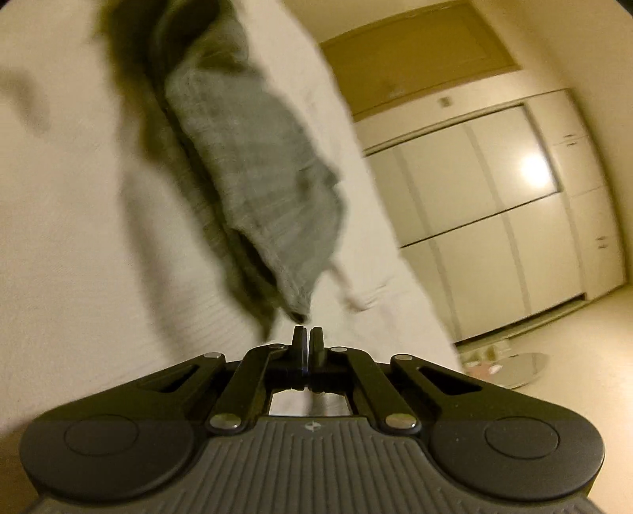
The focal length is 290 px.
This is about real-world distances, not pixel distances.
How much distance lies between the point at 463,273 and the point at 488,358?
798 mm

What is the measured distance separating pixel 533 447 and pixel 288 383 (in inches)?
3.11

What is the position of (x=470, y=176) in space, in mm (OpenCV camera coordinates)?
(1180, -723, 1968)

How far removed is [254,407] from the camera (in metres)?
0.07

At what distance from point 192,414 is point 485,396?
0.07 m

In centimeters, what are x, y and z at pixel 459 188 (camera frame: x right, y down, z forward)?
(108.9, -62.8, 201.1)

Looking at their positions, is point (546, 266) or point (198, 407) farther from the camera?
point (546, 266)

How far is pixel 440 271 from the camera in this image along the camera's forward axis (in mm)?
2158

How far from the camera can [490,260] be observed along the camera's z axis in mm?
2018

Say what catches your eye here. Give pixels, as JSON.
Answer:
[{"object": "brown door", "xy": [415, 59]}, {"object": "round mirror", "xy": [522, 368]}, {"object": "bed", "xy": [71, 237]}]

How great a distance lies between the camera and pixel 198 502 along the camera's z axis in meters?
0.03

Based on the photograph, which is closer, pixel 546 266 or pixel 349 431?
pixel 349 431

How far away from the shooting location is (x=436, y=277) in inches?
85.46

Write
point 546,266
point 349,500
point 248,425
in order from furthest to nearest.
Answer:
point 546,266
point 248,425
point 349,500

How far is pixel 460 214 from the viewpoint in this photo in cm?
204.3

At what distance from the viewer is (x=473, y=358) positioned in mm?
2165

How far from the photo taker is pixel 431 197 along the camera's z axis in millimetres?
2090

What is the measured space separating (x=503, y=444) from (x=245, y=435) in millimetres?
55
